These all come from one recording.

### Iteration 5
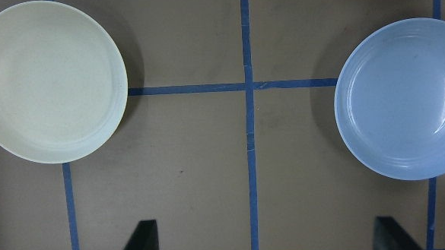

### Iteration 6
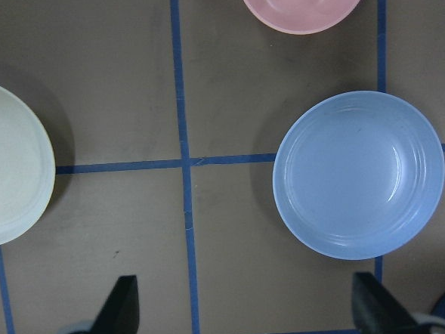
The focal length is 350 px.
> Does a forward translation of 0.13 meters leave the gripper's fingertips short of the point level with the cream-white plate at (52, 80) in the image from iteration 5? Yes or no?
Yes.
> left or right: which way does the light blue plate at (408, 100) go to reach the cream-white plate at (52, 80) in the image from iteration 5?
left
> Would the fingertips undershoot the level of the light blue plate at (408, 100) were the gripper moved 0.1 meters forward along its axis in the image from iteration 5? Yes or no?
Yes.
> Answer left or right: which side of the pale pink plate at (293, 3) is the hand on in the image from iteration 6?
left
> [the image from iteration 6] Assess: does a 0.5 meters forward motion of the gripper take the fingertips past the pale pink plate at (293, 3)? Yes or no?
Yes.
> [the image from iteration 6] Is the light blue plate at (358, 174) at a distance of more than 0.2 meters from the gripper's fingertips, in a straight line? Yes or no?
Yes.
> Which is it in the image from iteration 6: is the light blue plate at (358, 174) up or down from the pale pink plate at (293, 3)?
down
